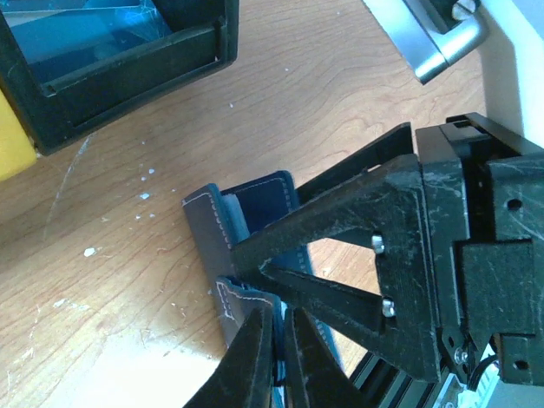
Say the depth of point (525, 49). Answer in cm. Number only. 9.7
Which is the more distant of point (497, 42) and point (68, 226)? point (68, 226)
the depth at point (519, 262)? Answer in cm. Number only. 8.0
what is distance of point (533, 327) to the camera
Answer in cm. Number only. 8.3
How far away from the viewer does point (323, 313) sit? Answer in cm. Number only. 12.2
Not the pixel distance, the real one: how far is point (519, 262) from point (497, 42)? Answer in cm. Number only. 6.5
If I'm looking through this camera, how far away is point (294, 98)? Answer in cm. Number only. 26.8
